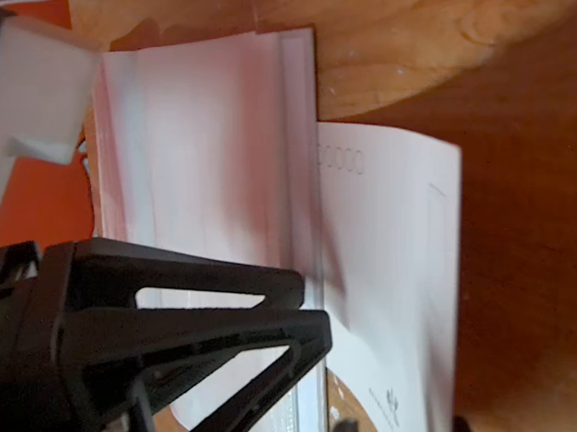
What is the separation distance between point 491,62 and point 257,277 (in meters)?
0.122

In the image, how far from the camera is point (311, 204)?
0.651 ft

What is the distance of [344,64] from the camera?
165mm

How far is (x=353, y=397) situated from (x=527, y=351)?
9.2 centimetres

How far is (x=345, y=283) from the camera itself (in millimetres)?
184

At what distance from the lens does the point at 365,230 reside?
16.5 centimetres

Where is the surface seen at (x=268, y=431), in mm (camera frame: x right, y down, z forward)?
(-6, 101, 274)

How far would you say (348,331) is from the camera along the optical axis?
0.188 meters

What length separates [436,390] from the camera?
4.32 inches

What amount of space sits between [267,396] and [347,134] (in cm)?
8.6

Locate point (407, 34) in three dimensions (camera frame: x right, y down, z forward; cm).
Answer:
(3.4, -4.9, 13.5)

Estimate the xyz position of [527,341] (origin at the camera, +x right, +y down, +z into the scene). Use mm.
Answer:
(58, 29, 114)

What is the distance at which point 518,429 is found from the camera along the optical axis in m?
0.121

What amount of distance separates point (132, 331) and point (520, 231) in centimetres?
11.0

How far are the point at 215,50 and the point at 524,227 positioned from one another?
0.188 metres

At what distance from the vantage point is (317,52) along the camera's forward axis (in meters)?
0.180

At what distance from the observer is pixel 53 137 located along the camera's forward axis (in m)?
0.149

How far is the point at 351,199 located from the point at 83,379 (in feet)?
0.290
